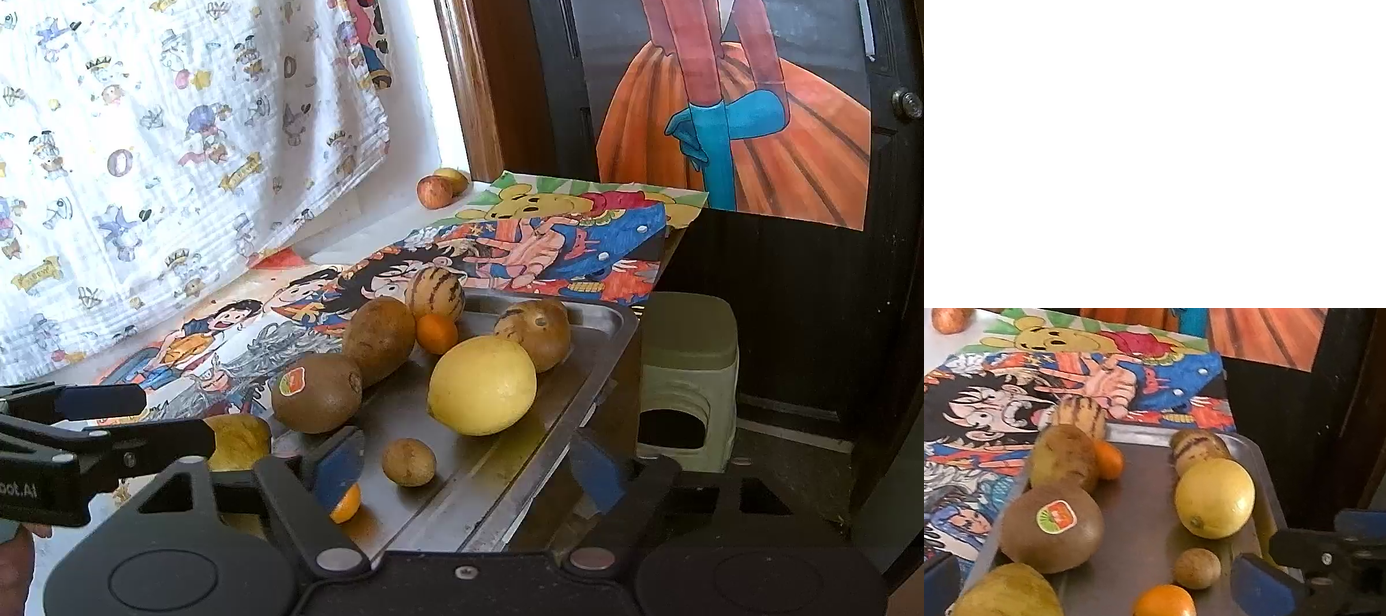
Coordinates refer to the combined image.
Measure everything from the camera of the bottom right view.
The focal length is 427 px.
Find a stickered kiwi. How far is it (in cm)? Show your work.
Position in the image: (1052, 528)
Edge pixels: (1000, 543), (1101, 514)
Apparent size = √((1101 − 1000)² + (543 − 514)²) = 105 px
Actual size ≈ 6.1 cm
Depth = focal length × actual size ÷ apparent size = 427 × 6.1 ÷ 105 = 24.8 cm
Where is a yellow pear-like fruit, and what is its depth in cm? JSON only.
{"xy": [1007, 614], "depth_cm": 16.8}
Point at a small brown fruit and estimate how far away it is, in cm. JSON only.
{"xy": [1197, 568], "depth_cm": 23.9}
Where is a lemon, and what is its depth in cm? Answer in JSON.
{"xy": [1215, 498], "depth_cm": 26.7}
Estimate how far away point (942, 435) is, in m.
0.383
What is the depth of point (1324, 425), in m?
1.021
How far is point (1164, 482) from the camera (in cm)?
34.8
